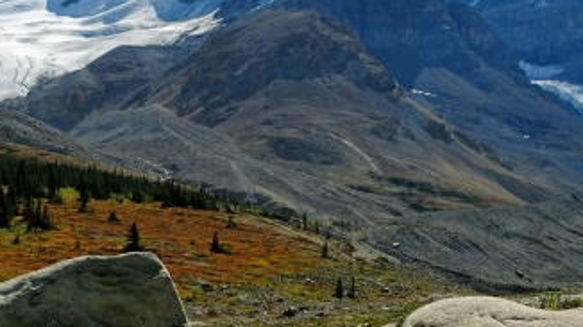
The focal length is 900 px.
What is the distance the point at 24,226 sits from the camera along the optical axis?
243ft

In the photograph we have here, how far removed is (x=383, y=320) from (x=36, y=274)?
19.7m

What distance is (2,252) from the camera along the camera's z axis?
60.6m

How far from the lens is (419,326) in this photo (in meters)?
18.2

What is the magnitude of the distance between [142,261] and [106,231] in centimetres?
6166

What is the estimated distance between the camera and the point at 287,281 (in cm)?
6544

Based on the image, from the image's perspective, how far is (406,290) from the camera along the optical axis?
7291 centimetres

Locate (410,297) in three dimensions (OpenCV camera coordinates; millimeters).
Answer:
(8520, 9668, 66081)

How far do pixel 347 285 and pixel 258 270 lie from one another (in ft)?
23.2

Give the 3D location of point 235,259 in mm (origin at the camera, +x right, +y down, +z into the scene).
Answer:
(-4495, 7668, 71567)

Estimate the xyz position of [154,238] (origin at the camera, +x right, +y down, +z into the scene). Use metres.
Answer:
(-11.73, 6.45, 76.70)

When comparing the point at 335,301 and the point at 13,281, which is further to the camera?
the point at 335,301

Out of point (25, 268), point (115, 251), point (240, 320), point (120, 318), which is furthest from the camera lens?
point (115, 251)

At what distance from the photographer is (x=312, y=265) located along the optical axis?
78021 mm

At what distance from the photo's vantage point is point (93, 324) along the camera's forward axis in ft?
51.9

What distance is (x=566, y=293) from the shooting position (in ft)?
140

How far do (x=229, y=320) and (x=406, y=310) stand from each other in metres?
8.60

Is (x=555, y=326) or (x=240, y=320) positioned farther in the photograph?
(x=240, y=320)

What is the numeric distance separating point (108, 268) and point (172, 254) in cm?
5392

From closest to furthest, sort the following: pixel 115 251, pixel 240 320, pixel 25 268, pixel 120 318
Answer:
pixel 120 318 < pixel 240 320 < pixel 25 268 < pixel 115 251

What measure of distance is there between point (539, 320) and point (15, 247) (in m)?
52.6

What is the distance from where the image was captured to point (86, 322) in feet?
51.8

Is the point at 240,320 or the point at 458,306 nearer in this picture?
the point at 458,306
